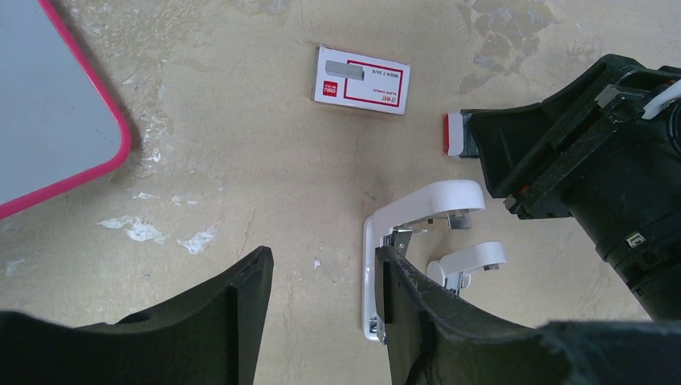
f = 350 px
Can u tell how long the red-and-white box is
67 mm
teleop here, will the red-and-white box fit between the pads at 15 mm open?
no
